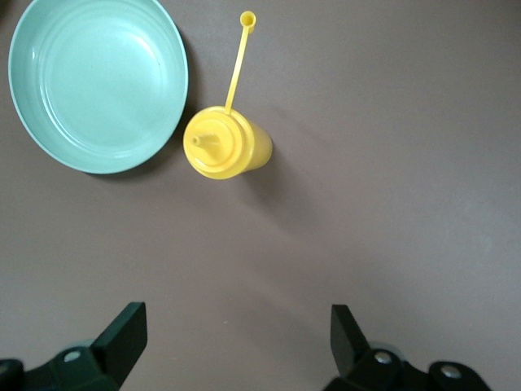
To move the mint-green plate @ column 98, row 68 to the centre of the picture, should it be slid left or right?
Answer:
right
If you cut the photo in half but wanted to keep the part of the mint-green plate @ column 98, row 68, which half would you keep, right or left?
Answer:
left
